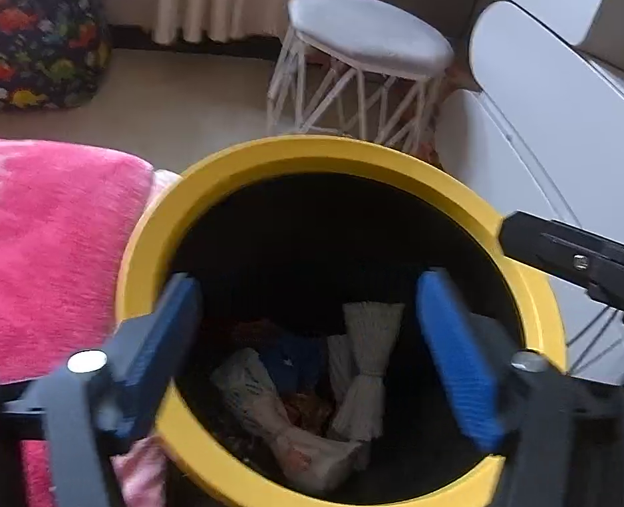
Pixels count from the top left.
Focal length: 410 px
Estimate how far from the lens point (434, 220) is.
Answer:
32.0 cm
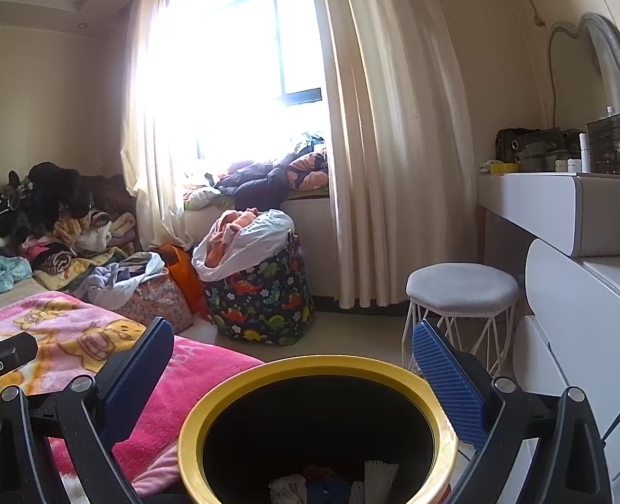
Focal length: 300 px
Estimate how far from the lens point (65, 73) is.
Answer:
167.7 cm
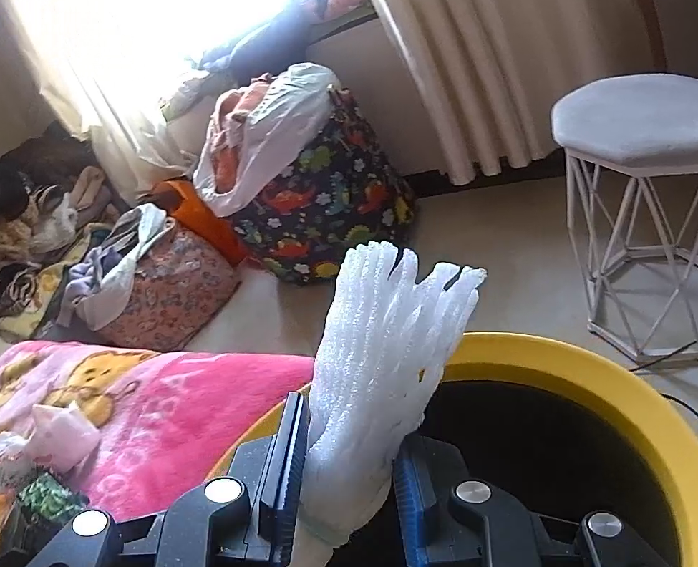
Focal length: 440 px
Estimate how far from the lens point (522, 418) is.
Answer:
22.8 cm
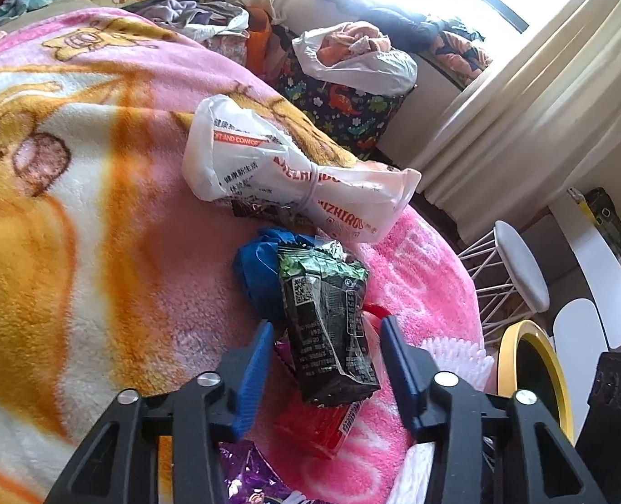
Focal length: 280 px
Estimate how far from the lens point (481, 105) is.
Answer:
89.5 cm
